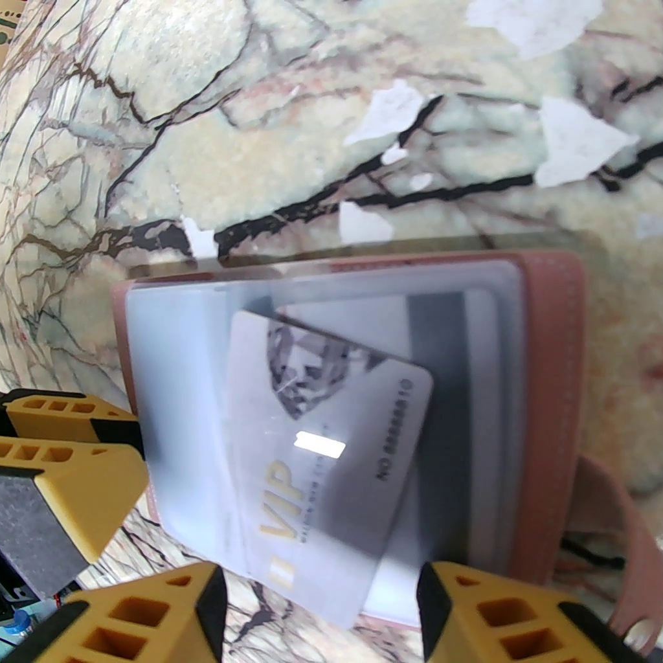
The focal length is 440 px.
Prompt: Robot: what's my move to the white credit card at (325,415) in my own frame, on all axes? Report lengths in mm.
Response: Left: 3 mm / up: 18 mm / forward: 29 mm

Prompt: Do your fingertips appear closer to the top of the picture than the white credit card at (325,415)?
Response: No

